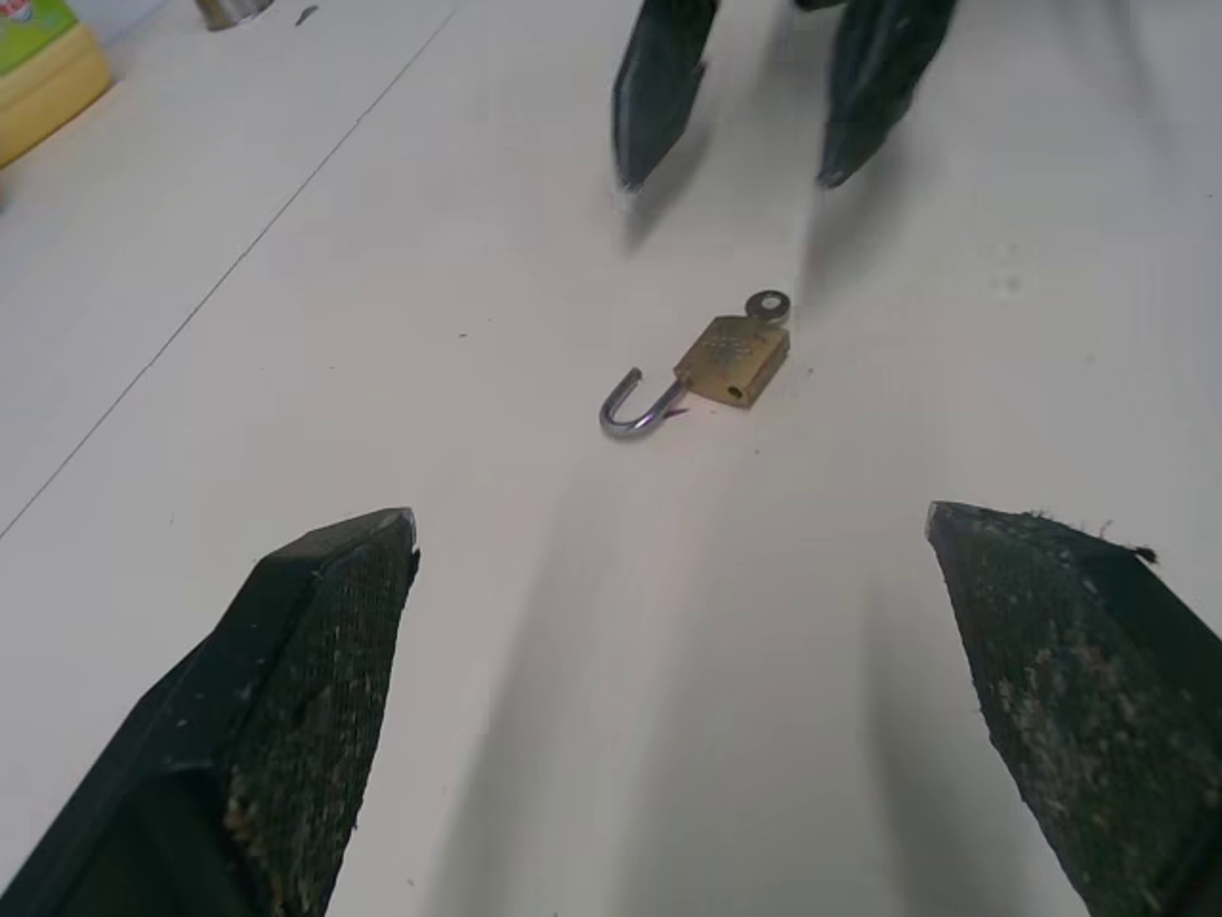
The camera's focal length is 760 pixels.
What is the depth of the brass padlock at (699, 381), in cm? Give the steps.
Real span ~ 5.1 cm
Endpoints: (614, 435), (783, 330)
Span in pixels = sqrt((783 - 614)**2 + (435 - 330)**2) = 199 px
Depth = focal length * real span / span in pixels = 760 * 5.1 / 199 = 19.5 cm
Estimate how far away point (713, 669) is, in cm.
15.4
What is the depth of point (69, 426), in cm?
28.0
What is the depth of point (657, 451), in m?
0.19
